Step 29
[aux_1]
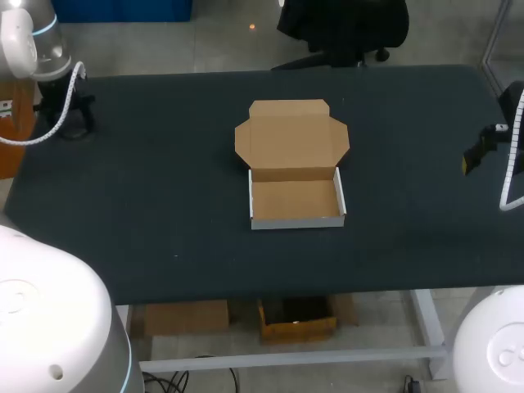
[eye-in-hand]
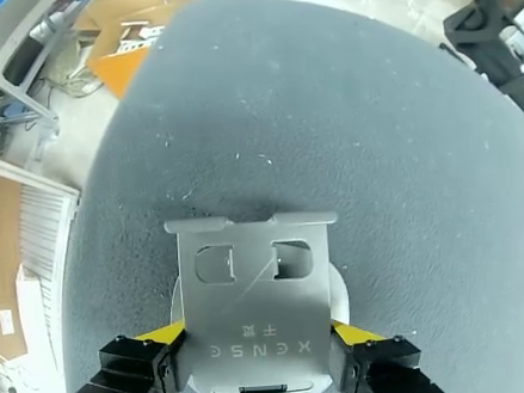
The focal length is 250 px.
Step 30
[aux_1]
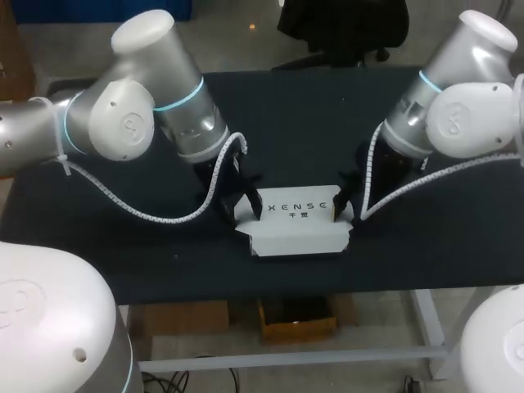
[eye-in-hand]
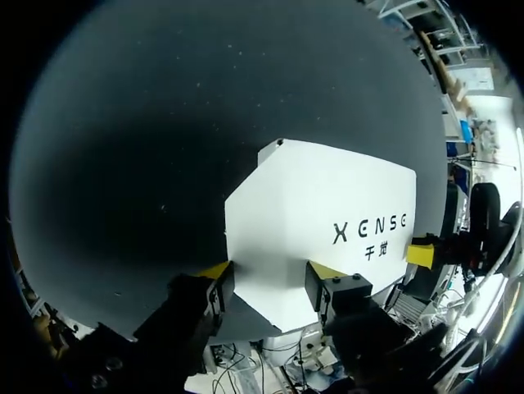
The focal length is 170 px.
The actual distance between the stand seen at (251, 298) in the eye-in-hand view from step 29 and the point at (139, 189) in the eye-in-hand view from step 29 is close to 3.2 inches.
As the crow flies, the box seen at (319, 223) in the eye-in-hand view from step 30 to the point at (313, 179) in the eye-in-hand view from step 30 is 1.2 inches.
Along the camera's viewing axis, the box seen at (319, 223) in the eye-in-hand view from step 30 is 4.7 inches out.
